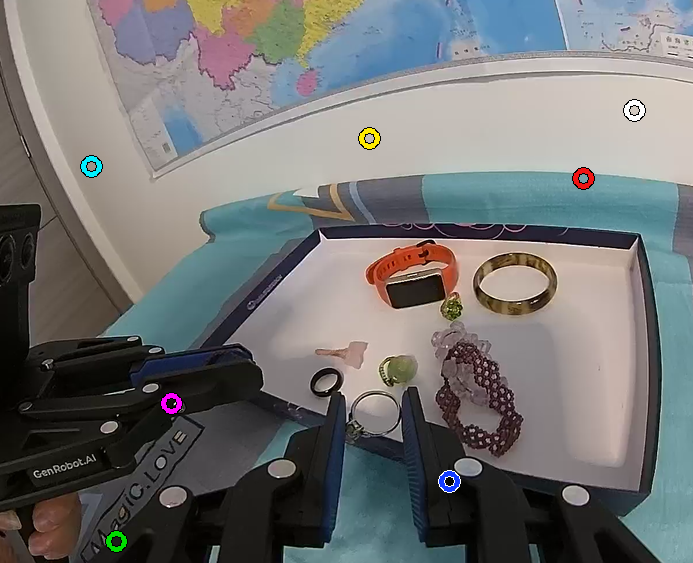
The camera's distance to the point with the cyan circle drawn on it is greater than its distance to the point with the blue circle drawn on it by 81.5 cm.
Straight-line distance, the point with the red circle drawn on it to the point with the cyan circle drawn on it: 124.6 cm.
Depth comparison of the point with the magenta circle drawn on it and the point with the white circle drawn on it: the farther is the point with the white circle drawn on it.
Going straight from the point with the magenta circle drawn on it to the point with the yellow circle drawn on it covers 33.8 cm.
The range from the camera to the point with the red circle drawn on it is 25.5 cm.
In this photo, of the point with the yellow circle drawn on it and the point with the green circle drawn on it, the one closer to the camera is the point with the green circle drawn on it.
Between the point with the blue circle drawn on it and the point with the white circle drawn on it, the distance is 31.6 cm.
